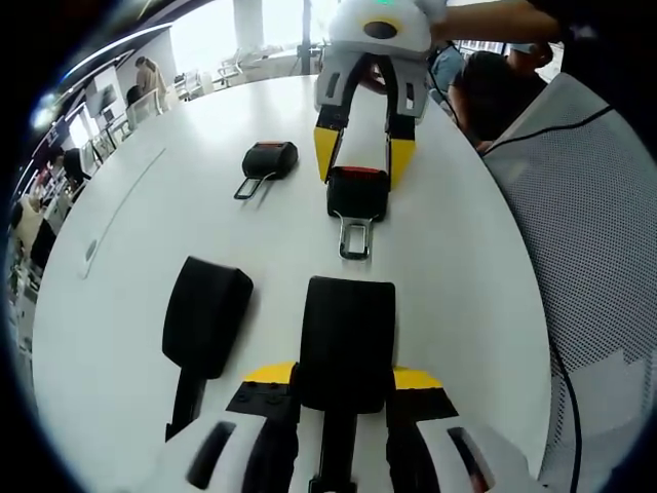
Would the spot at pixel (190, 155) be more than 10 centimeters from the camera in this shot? yes
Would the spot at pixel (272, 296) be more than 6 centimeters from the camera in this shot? yes
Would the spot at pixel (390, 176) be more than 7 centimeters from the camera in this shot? yes
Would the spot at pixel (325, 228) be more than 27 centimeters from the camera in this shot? no
